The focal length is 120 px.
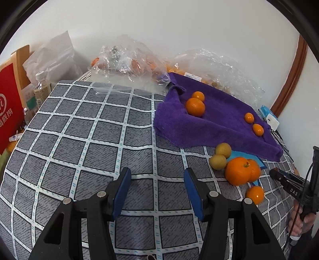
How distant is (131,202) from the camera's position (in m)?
0.104

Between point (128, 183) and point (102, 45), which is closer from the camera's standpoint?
point (128, 183)

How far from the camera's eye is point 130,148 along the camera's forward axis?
14.6 cm

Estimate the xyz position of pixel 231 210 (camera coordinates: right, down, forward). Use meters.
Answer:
(0.048, 0.047, 0.059)

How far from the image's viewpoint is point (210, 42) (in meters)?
0.329

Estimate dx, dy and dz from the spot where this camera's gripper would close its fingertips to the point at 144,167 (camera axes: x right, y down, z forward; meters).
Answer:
(-0.014, -0.003, 0.003)

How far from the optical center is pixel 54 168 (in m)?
0.095

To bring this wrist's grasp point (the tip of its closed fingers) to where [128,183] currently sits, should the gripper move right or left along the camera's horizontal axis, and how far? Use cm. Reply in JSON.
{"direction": "left", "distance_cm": 2.6}

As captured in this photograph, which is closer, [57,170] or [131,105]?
[57,170]

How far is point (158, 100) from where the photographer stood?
23.0 centimetres

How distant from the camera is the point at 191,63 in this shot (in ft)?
1.162

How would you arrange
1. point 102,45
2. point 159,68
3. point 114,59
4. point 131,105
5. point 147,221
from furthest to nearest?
point 102,45 > point 159,68 > point 114,59 > point 131,105 > point 147,221

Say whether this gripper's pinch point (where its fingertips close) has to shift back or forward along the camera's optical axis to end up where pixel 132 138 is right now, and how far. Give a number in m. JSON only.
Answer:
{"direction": "forward", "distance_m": 0.028}

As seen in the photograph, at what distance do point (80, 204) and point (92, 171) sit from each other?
0.054 metres

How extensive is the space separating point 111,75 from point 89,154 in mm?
183

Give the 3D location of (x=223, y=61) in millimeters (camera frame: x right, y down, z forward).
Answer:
(222, -260, 310)

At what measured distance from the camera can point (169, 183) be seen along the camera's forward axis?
12.7 centimetres

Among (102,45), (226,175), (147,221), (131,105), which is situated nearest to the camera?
(147,221)

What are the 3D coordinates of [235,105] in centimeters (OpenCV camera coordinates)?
(26.1, -11.0, 33.8)

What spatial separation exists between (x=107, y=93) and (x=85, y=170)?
150 mm

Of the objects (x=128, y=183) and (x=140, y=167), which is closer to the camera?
(x=128, y=183)

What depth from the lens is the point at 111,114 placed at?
0.176 metres

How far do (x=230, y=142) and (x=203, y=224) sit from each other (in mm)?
139

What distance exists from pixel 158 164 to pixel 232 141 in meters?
0.133

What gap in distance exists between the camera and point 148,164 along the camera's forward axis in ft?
0.447

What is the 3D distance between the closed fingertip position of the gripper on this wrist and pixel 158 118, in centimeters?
6.0

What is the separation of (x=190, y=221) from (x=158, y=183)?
0.054m
